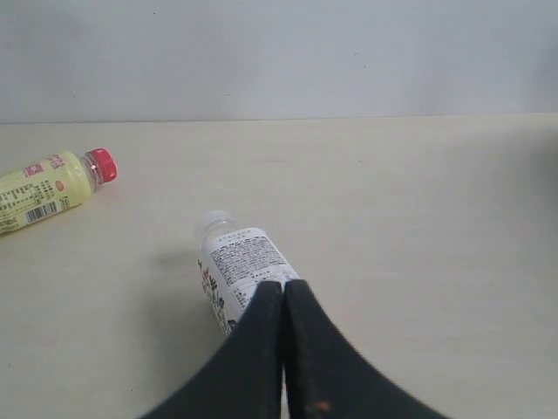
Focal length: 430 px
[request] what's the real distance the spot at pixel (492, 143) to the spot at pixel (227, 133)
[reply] 0.384 m.
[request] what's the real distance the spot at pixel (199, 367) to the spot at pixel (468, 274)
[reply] 0.250 m.
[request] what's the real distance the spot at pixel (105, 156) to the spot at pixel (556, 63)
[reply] 0.643 m.
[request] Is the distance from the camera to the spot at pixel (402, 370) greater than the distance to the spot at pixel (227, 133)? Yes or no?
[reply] No.
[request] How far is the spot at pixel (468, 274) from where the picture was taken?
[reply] 0.395 m.
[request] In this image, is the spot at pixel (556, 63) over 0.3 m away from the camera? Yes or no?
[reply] Yes.
